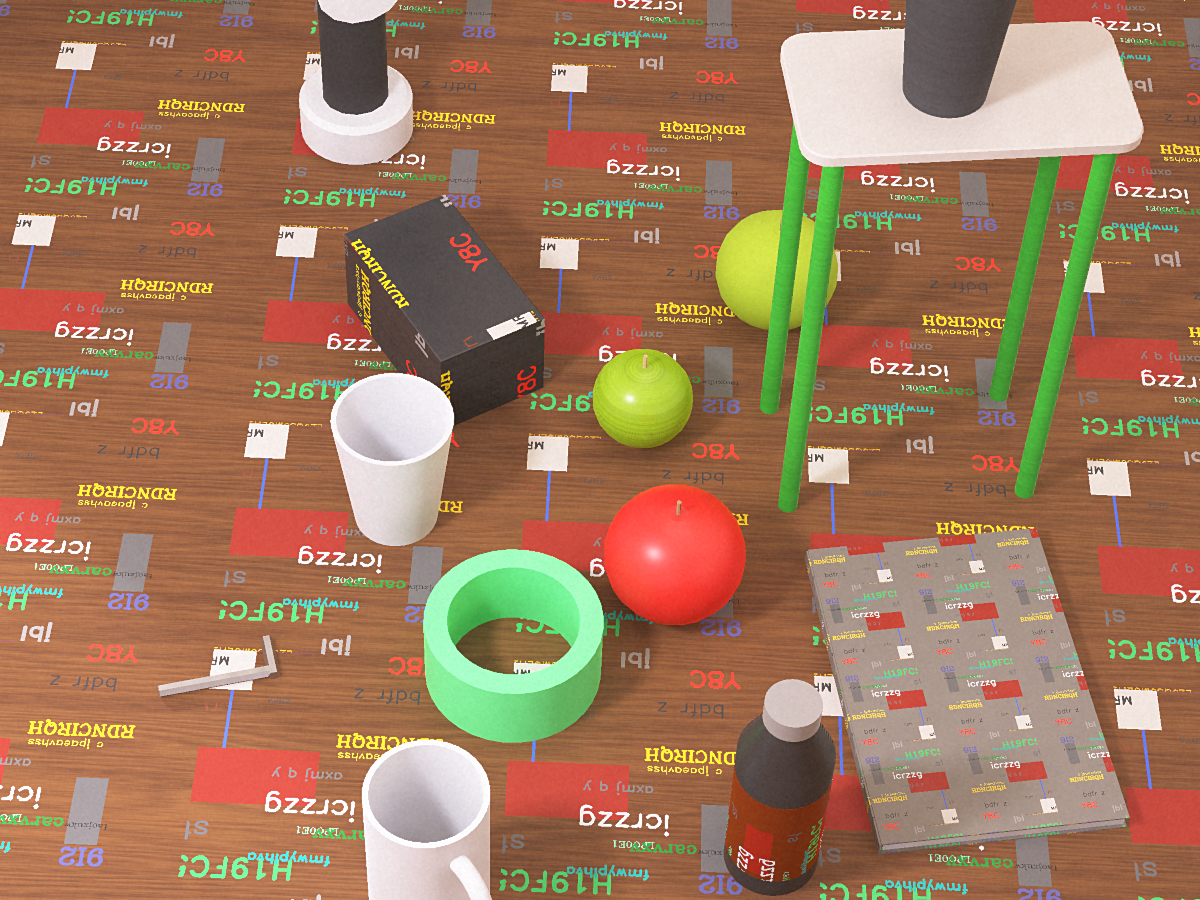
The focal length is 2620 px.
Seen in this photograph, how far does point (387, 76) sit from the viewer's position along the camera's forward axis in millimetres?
1778

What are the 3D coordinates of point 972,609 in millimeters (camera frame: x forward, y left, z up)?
(1552, -221, -94)

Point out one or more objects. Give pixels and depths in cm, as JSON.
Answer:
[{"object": "cup", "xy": [393, 434], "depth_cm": 158.4}, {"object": "box", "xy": [445, 307], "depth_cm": 162.2}]

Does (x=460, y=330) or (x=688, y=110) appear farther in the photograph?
(x=688, y=110)

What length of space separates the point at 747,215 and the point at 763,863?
1.740 ft

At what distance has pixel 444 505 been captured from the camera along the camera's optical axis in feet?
5.263

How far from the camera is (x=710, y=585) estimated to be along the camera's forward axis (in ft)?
4.934

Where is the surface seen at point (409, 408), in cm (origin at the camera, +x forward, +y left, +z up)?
(156.9, 11.4, 2.5)

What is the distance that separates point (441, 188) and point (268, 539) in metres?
0.321

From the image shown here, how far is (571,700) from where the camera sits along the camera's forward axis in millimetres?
1483

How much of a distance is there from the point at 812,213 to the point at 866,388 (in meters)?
0.161

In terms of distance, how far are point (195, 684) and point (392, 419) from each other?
0.657 ft

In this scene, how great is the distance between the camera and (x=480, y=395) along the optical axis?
163.9 centimetres

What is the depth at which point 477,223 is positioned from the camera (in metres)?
1.764

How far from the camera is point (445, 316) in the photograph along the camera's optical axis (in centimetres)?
161.7

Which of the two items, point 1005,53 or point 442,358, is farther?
point 442,358

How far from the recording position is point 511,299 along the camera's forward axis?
1.629 m

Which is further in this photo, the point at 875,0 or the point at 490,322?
the point at 875,0
